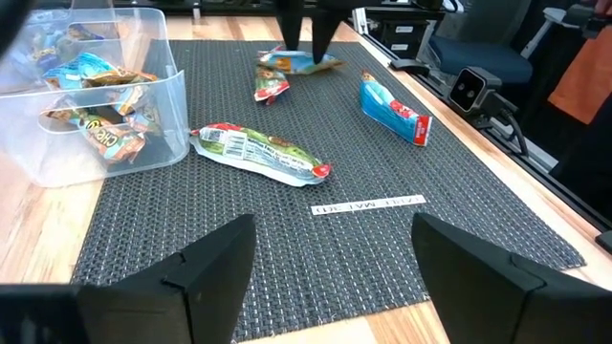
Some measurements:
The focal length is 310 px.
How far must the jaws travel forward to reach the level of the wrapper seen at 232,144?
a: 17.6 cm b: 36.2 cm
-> a: 17.6 cm
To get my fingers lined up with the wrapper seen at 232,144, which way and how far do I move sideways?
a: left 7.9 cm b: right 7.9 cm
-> a: left 7.9 cm
